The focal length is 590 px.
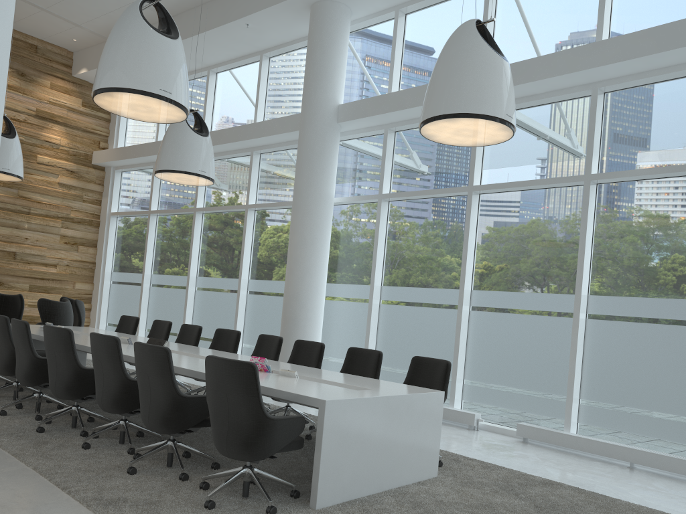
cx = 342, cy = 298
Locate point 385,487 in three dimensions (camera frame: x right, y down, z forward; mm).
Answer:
(323, 1439, 4507)

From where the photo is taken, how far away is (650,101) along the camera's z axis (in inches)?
262

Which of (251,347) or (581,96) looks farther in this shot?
(251,347)

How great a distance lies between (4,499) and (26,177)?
11.2 m

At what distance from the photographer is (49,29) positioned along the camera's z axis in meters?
12.5

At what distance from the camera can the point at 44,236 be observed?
13.3 m

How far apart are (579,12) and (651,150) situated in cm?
209

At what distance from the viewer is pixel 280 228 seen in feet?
35.5

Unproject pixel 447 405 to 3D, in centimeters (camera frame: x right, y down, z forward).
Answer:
(145, 149, 820)

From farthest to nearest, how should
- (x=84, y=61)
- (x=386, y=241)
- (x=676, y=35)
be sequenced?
(x=84, y=61) → (x=386, y=241) → (x=676, y=35)

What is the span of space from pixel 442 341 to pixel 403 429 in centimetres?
383

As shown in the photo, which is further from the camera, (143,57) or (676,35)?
(676,35)

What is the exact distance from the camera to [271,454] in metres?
3.86

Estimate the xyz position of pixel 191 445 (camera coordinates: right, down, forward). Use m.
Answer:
(-1.36, 1.33, 5.37)

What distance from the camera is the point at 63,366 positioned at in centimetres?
536

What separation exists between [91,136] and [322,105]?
7.41m

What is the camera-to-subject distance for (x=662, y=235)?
6.45 metres

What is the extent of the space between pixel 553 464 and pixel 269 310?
20.1ft

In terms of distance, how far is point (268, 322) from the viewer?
10806 mm

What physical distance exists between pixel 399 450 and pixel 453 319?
3.89 m

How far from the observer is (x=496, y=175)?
797 centimetres

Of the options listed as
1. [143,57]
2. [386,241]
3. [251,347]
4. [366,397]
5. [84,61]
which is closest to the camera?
[366,397]

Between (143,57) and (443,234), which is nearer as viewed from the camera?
(143,57)
